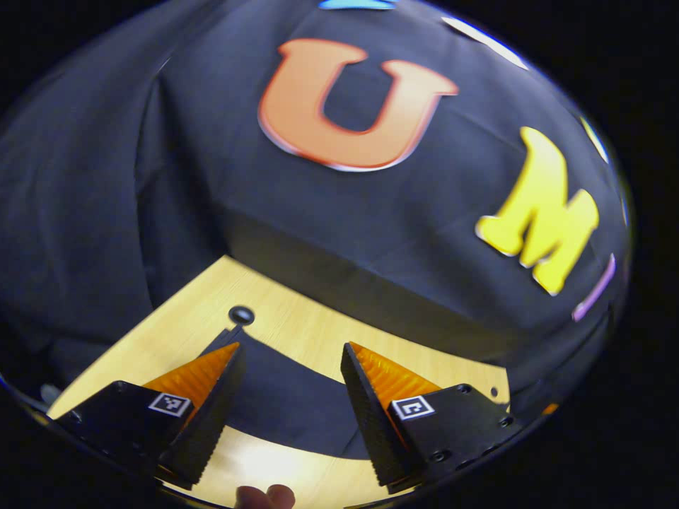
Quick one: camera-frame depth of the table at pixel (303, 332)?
It's 47.3 cm away.
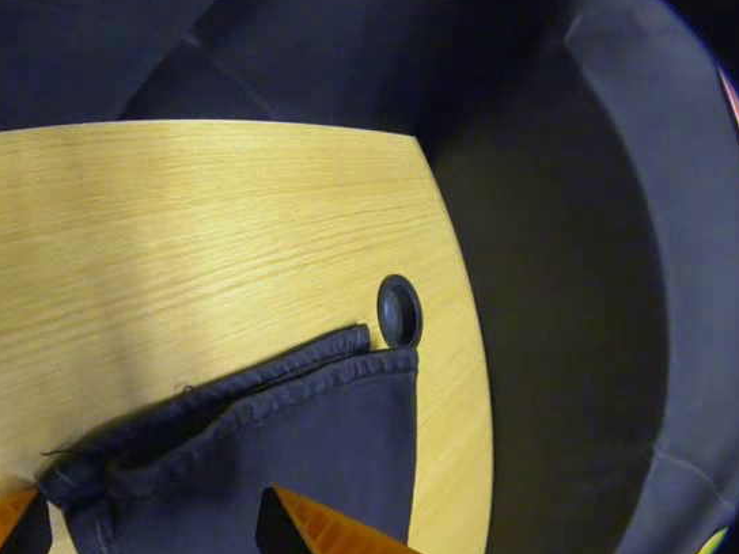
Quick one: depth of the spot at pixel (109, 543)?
It's 12.5 cm away.
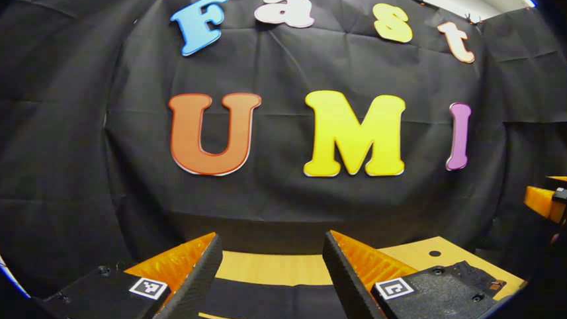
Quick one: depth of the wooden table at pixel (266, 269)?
It's 57.1 cm away.
